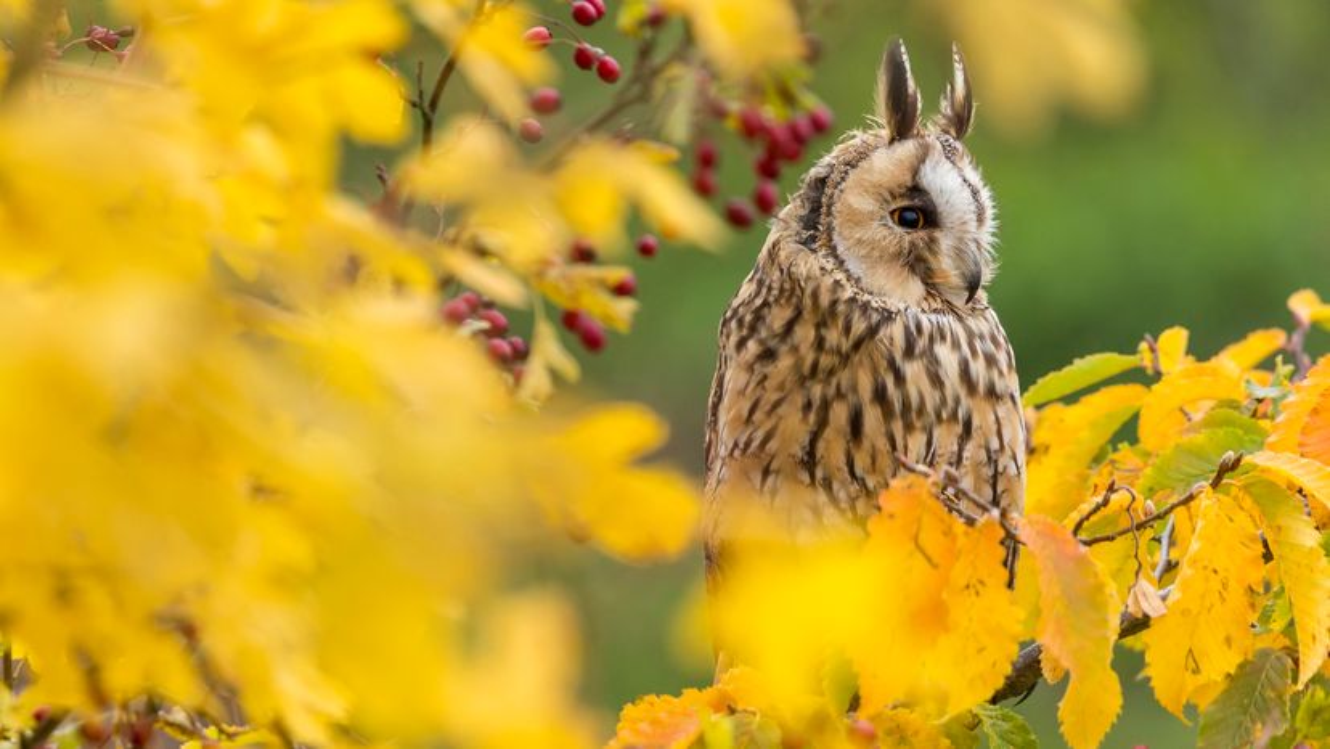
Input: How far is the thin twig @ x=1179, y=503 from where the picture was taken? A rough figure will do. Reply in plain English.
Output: The distance from the camera to the thin twig @ x=1179, y=503 is 45in.
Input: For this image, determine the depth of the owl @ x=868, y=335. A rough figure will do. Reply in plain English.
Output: The owl @ x=868, y=335 is at a depth of 63in.
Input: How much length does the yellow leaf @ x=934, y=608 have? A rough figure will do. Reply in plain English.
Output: Physically, the yellow leaf @ x=934, y=608 is about 3in in length.
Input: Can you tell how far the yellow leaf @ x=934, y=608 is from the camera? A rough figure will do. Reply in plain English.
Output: Measured from the camera, the yellow leaf @ x=934, y=608 is 42in away.
